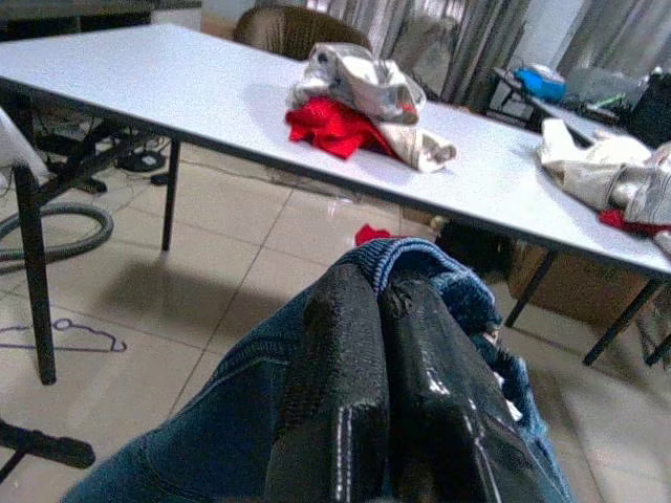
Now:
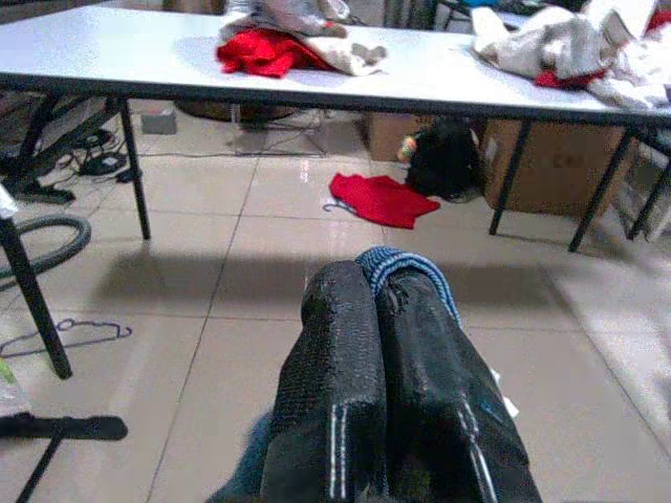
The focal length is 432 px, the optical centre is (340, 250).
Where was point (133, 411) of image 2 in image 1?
[106, 438]
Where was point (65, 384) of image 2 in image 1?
[46, 390]
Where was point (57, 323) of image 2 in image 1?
[54, 320]
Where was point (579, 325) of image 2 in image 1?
[581, 450]
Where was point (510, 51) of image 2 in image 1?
[578, 177]
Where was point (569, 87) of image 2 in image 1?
[635, 232]
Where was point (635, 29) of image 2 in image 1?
out of view
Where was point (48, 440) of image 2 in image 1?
[12, 452]
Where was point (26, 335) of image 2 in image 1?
[21, 327]
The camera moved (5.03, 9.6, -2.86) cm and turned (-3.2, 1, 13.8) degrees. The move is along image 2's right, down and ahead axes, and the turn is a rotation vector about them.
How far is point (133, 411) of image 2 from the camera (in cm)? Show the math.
Same point in image 1: (106, 438)
Lens distortion: small
Corrected for the turn = (106, 438) rotated by (3.2, -1, -13.8) degrees = (150, 461)
Disparity in y = 461 - 411 = 50 px
Pixels from centre = 461 - 250 = 211 px
Depth = (focal length * move down - pixels from centre * move ahead) / disparity = (432 * 9.6 - 211 * (-2.86)) / 50 = (4147.2 - (-603.46)) / 50 = 4750.66 / 50 = 95.0 cm
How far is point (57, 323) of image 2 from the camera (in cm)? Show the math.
Same point in image 1: (54, 320)
Lens distortion: small
Corrected for the turn = (54, 320) rotated by (3.2, -1, -13.8) degrees = (69, 363)
Disparity in y = 363 - 323 = 40 px
Pixels from centre = 363 - 250 = 113 px
Depth = (focal length * move down - pixels from centre * move ahead) / disparity = (432 * 9.6 - 113 * (-2.86)) / 40 = (4147.2 - (-323.18)) / 40 = 4470.38 / 40 = 111.8 cm
